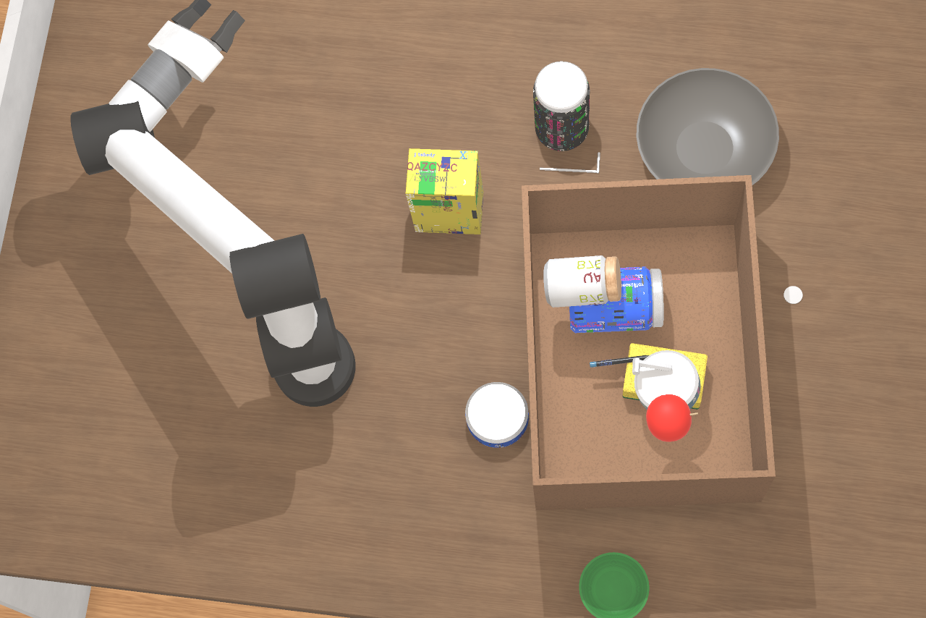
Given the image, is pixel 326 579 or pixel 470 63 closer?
pixel 326 579

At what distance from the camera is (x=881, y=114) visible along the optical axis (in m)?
2.441

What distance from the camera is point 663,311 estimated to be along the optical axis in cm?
237.2

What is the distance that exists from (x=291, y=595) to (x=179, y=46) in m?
0.747

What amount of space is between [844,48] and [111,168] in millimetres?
1051

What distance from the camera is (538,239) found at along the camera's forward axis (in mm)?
2415

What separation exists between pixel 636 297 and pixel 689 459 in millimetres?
231

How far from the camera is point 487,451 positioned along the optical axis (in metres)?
2.333

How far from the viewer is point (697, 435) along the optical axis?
7.606 ft

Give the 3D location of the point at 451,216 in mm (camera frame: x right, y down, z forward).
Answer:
(-15, -127, 2362)

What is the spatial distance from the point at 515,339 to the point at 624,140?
334 millimetres

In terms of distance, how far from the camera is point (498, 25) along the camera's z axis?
8.265 feet

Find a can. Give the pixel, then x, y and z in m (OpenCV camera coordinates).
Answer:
(668, 381), at (0.270, 0.095, 2.260)

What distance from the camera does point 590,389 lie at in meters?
2.346

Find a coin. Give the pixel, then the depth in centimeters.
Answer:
(793, 294), 236.9 centimeters

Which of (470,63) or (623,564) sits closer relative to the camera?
(623,564)

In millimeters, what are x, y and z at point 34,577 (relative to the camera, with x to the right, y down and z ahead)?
(-581, 364, 2330)

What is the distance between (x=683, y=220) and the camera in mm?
2380
